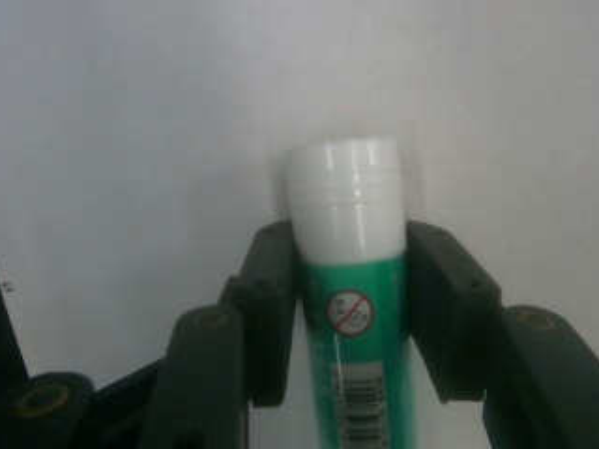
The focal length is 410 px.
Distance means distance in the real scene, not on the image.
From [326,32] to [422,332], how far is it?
0.077m

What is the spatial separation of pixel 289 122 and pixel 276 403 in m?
0.068

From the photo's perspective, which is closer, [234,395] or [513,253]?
[234,395]

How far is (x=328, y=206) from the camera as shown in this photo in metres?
0.086

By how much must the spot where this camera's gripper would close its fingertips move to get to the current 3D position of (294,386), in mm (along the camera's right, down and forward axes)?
(-14, 38, 5)

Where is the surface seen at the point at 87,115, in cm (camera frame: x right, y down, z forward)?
(-5.5, -2.8, 10.6)

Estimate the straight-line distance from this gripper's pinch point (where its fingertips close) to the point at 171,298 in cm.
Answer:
4.9

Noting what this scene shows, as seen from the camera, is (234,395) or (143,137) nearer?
(234,395)

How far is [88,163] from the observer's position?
4.25 inches

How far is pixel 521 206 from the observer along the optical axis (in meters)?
0.110

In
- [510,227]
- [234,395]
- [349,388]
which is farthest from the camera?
[510,227]

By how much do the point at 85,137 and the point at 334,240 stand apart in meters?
0.071

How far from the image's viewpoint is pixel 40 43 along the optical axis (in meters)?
0.104

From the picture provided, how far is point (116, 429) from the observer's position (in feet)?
0.206

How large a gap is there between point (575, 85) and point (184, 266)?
0.381 ft

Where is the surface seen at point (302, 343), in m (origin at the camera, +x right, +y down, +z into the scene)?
(0.001, 0.031, 0.104)

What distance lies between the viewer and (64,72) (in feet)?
0.344

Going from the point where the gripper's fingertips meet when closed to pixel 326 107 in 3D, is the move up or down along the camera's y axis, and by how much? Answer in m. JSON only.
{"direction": "up", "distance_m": 0.039}

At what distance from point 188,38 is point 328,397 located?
0.311 ft

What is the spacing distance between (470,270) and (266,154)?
0.060 m

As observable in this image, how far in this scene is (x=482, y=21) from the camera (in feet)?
0.340

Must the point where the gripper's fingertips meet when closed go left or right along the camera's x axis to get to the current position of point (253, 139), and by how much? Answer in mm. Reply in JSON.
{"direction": "left", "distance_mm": 25}

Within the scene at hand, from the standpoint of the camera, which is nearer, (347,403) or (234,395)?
(234,395)

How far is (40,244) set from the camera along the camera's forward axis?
11.1 cm

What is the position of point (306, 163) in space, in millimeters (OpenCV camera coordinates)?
(2, -13, 88)

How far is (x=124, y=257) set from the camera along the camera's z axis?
11.1 centimetres

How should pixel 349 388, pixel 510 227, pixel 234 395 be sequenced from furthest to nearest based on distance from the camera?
pixel 510 227 > pixel 349 388 > pixel 234 395
